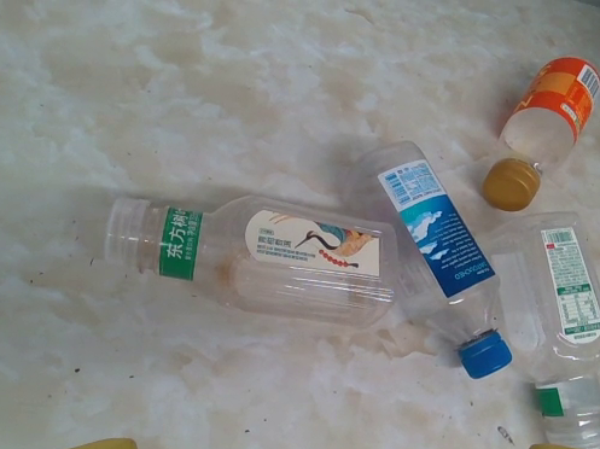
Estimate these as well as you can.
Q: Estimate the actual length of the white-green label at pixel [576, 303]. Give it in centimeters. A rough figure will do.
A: 8 centimeters.
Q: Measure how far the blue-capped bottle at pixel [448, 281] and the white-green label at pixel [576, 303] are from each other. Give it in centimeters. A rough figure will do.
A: 9 centimeters.
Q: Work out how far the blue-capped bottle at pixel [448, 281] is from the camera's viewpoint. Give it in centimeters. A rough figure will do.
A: 29 centimeters.
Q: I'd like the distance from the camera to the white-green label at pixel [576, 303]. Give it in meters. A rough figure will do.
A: 0.30 meters.
